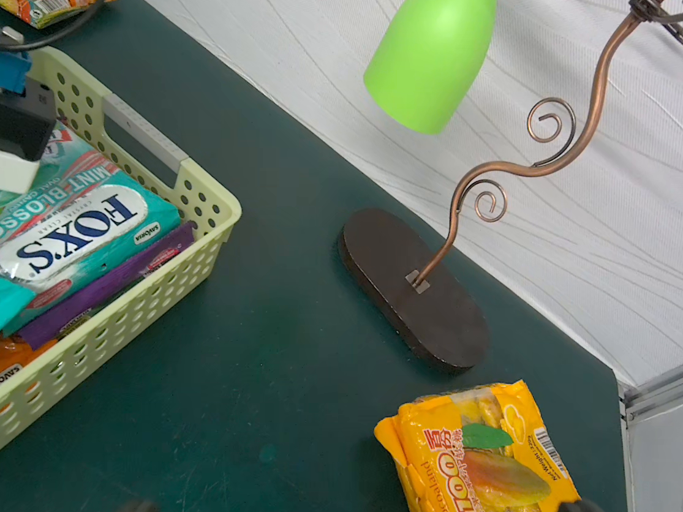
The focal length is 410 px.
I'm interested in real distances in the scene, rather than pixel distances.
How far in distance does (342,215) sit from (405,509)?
32.7cm

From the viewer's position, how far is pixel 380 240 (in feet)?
1.67

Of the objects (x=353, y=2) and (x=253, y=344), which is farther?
(x=353, y=2)

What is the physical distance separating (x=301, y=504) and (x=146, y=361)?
0.526 feet

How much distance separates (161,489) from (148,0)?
62.5cm

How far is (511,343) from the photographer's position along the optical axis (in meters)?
0.54

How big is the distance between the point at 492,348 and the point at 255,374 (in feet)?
1.03

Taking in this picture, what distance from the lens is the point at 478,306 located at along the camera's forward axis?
1.826 ft

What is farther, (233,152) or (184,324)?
(233,152)

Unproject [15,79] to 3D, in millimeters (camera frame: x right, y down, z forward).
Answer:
(-160, -79, 214)

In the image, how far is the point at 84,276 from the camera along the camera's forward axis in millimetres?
285

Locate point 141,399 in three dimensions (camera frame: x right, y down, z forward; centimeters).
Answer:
(-14.9, 10.1, 30.6)

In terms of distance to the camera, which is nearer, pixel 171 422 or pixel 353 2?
pixel 171 422

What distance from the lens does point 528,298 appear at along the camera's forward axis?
609 millimetres

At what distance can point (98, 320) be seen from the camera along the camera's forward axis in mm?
249

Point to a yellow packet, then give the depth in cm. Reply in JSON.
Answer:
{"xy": [475, 481], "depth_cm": 33.3}

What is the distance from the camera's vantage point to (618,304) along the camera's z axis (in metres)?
0.56

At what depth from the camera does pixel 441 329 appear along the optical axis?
463mm
